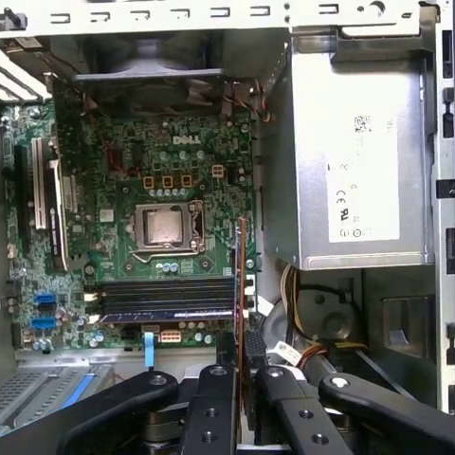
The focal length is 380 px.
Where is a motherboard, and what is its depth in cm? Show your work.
Pixel: (124, 208)
Opposite edges: (7, 218), (254, 215)
Size in pixels = √((254 - 7)² + (218 - 215)²) = 247 px
Physical size ≈ 24.4 cm
Depth = focal length × physical size / size in pixels = 380 × 24.4 / 247 = 37.5 cm
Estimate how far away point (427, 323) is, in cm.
22.6
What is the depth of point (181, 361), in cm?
38.7
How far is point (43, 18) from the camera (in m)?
0.205
